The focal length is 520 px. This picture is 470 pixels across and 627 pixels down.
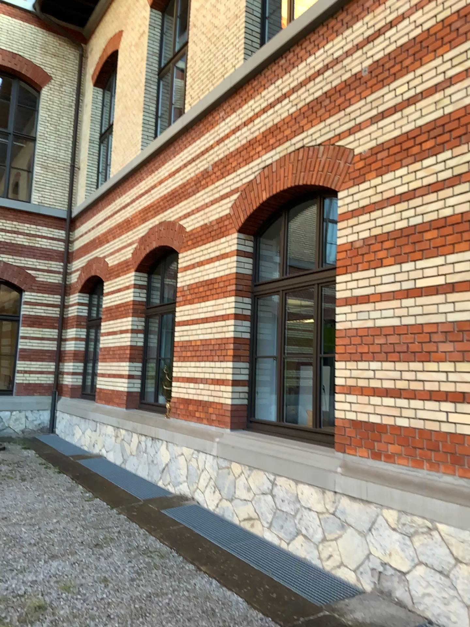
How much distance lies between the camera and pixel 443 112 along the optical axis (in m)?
3.91

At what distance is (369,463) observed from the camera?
4.16 m

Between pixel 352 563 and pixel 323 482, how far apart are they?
2.12ft

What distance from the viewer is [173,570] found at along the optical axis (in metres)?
4.18

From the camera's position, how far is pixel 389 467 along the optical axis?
3992 millimetres

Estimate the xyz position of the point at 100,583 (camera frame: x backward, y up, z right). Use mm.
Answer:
(-3893, -2067, -1001)

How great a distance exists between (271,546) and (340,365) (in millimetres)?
1740

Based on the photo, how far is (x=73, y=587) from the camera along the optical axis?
12.4ft

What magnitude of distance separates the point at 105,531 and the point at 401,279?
11.8 ft

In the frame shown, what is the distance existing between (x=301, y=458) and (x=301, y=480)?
8.6 inches

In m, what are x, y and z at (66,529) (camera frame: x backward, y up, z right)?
(-4.98, -2.13, -1.61)

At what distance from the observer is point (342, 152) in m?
4.77

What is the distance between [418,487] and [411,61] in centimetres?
332

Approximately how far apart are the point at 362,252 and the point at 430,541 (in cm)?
228

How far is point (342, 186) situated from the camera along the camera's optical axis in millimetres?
4746

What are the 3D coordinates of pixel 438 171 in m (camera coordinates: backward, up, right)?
(-3.90, 1.01, 1.53)

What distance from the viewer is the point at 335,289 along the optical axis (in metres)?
4.70

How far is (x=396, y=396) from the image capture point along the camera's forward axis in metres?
4.02
